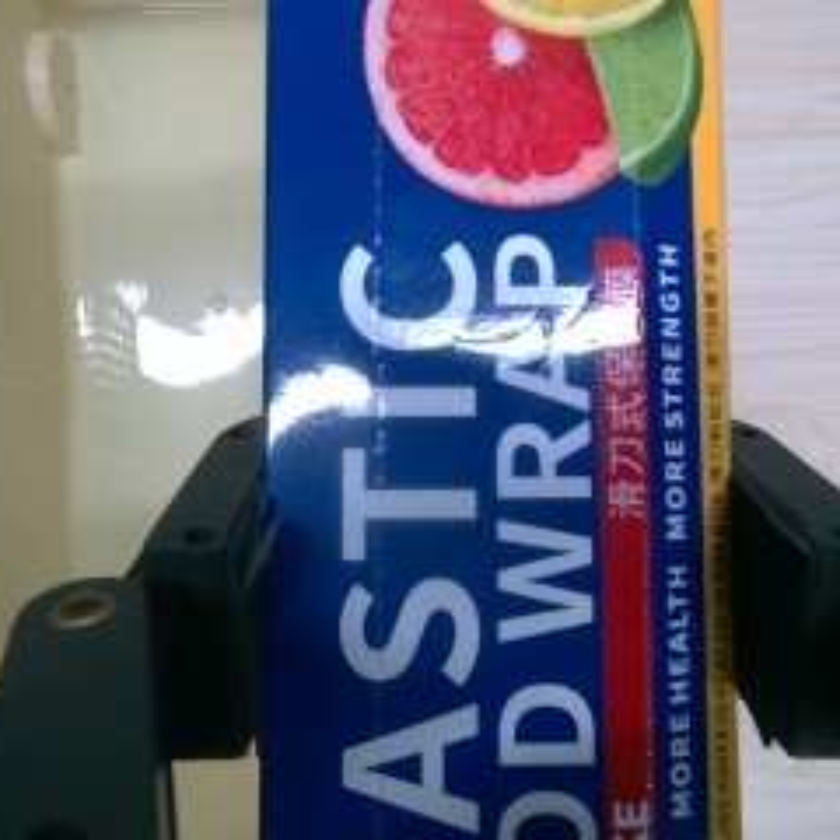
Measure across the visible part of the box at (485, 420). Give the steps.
True size ≈ 5.3 cm
Endpoints: (264, 420), (729, 420)
Size in pixels = 729 − 264 = 465 px
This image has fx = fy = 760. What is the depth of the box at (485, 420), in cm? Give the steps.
Distance from the camera = focal length × true size ÷ size in pixels = 760 × 5.3 ÷ 465 = 8.7 cm
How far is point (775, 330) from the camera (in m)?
0.40
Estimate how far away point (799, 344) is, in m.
0.40
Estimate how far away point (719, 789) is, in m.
0.08
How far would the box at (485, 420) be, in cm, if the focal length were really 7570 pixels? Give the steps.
Distance from the camera = focal length × true size ÷ size in pixels = 7570 × 5.3 ÷ 465 = 86.3 cm
